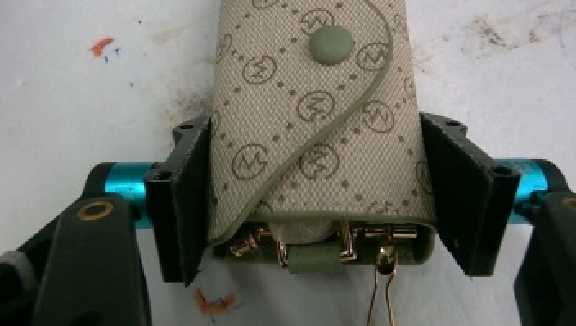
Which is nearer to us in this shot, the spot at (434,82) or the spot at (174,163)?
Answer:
When the spot at (434,82) and the spot at (174,163) are compared by distance to the camera, the closer is the spot at (174,163).
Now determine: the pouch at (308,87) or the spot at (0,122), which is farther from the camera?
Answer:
Of the pouch at (308,87) and the spot at (0,122), the camera is farther from the spot at (0,122).
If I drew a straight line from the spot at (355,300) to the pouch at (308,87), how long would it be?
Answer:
Going straight from the spot at (355,300) to the pouch at (308,87) covers 59 millimeters.
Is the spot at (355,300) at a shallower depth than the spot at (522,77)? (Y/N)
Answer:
Y
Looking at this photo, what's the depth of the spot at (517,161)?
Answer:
The depth at the spot at (517,161) is 81 millimeters.
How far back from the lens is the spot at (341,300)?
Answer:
The distance from the camera to the spot at (341,300) is 98 millimeters.
